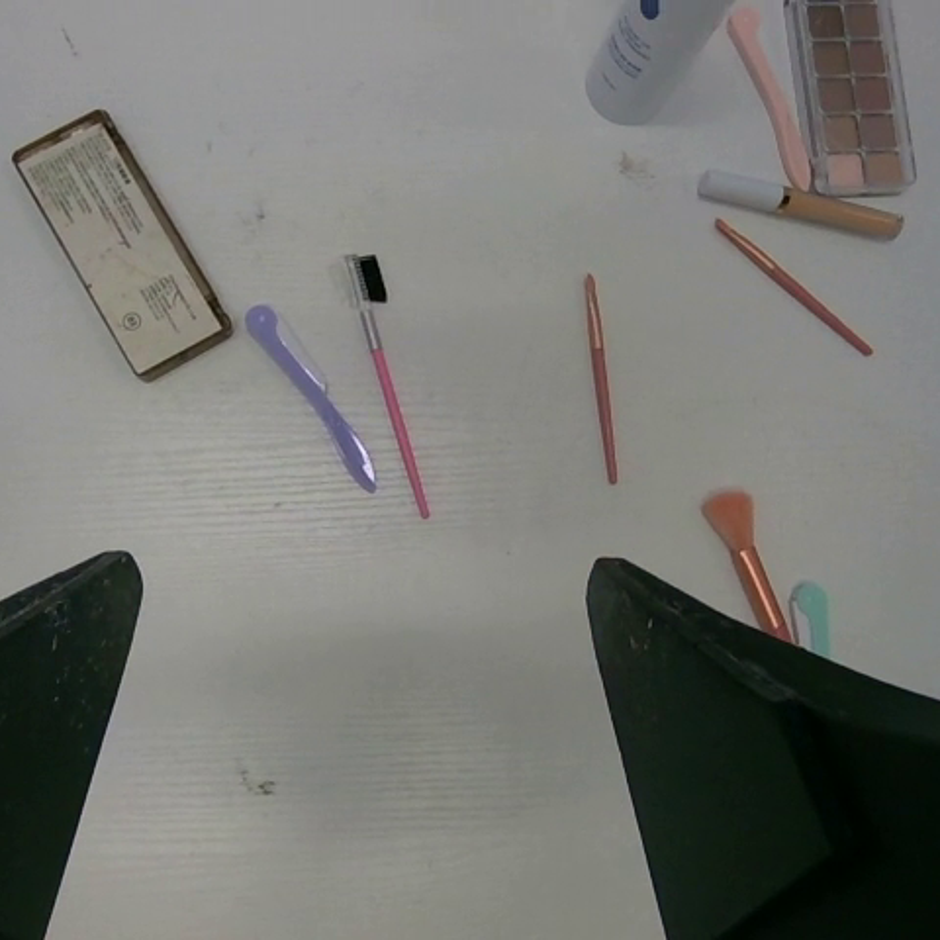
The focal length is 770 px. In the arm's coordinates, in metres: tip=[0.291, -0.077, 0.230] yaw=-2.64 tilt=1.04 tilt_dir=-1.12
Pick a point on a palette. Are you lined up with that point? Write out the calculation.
Palette: pixel (850, 89)
Spot straight below the gripper: (345, 587)
Gap right in the picture ≈ 0.263 m
Gap up in the picture ≈ 0.262 m
Picture right, in the arm's axes = (cos(yaw), sin(yaw)) = (cos(-2.64), sin(-2.64)) = (-0.877, -0.481)
Picture up, in the arm's axes = (-sin(yaw), cos(yaw)) = (0.481, -0.877)
Move = gap right × picture right + gap up × picture up = 0.263 × (-0.877, -0.481) + 0.262 × (0.481, -0.877) = (-0.105, -0.356) m
New position = tip + move = (0.291, -0.077) + (-0.105, -0.356) = (0.186, -0.433) m
Length of the move = √((-0.105)² + (-0.356)²) = 0.371 m
Lined up (within 0.02 m)? 0.371 ≥ 0.02, so no
